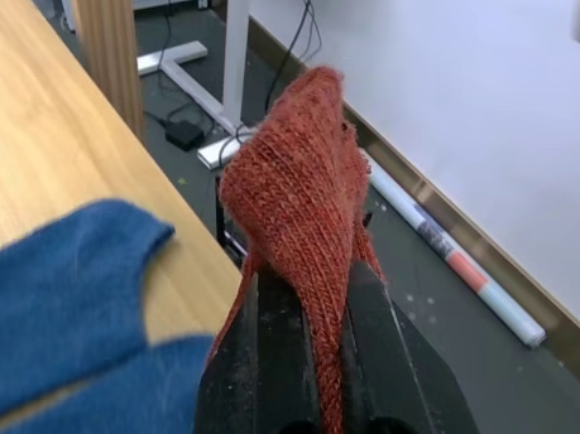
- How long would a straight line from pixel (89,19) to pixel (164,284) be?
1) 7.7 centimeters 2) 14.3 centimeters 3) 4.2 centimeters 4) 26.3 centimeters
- 4)
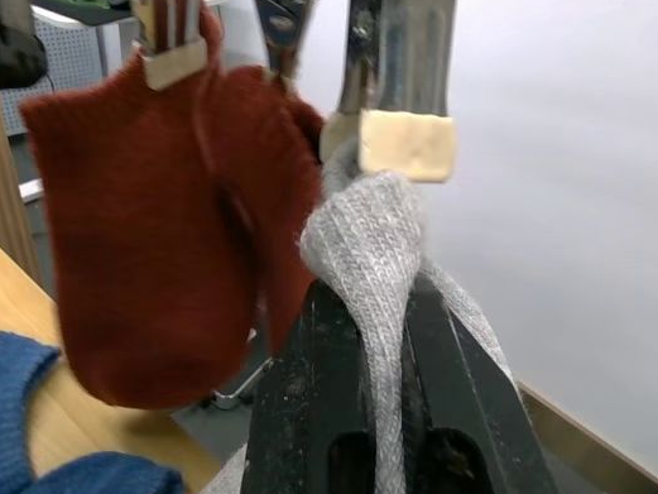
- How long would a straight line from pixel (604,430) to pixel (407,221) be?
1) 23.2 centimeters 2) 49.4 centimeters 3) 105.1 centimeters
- 3)
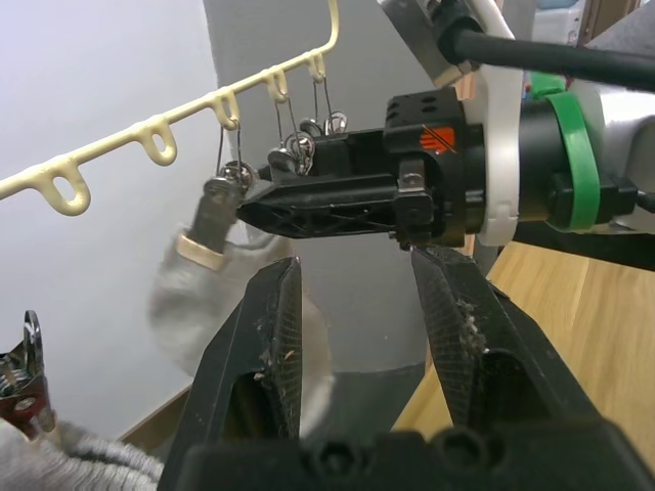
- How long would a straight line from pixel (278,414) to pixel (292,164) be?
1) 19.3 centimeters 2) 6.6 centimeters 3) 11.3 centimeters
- 3)
